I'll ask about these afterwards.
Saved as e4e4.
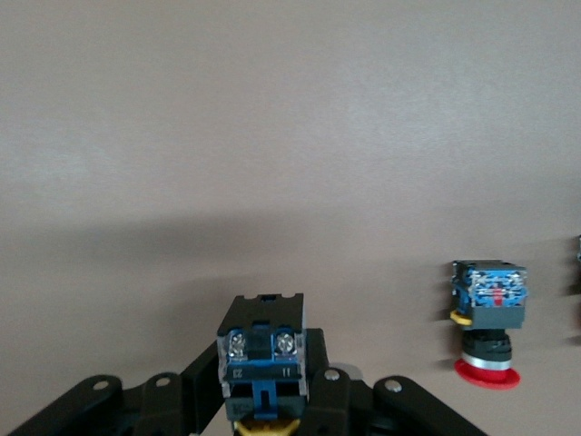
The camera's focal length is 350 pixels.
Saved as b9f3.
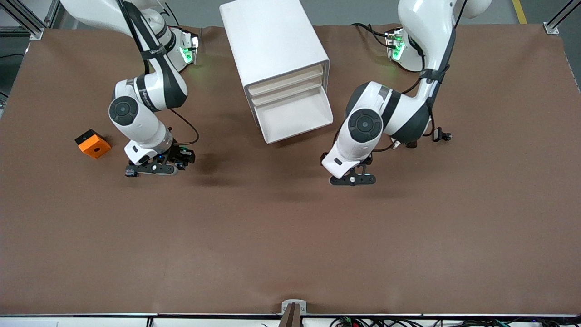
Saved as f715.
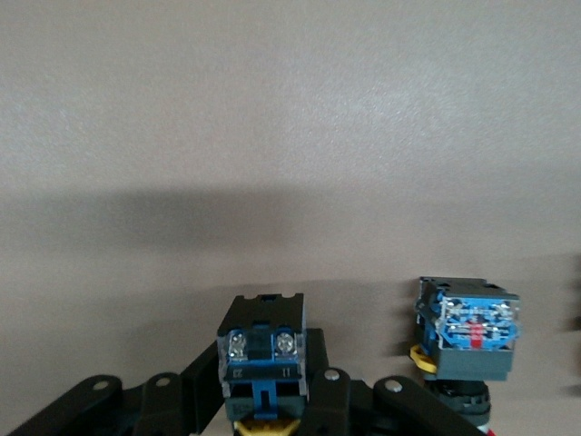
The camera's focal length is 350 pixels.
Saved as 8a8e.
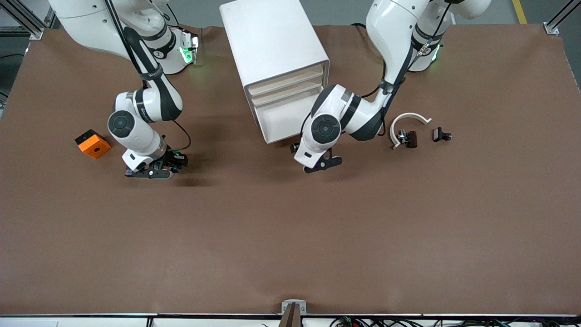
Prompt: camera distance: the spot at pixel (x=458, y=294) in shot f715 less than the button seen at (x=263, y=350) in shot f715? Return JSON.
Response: {"value": false}

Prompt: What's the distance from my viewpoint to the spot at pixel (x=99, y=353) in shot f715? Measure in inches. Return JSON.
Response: {"value_in": 7.0}

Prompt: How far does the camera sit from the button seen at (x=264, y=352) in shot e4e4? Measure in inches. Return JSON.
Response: {"value_in": 4.4}

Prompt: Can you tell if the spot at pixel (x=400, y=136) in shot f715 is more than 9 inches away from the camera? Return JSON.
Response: {"value": false}

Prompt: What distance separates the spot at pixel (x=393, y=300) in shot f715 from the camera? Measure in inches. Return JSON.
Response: {"value_in": 6.8}

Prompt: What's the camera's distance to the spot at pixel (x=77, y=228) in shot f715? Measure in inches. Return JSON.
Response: {"value_in": 6.7}

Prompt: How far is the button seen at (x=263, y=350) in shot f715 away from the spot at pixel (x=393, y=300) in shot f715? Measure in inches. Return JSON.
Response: {"value_in": 3.4}

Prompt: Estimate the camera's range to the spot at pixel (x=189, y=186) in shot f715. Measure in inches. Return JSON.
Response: {"value_in": 6.6}

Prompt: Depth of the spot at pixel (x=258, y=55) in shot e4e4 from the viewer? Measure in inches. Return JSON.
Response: {"value_in": 9.0}

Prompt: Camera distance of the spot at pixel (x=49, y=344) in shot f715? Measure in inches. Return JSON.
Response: {"value_in": 7.0}

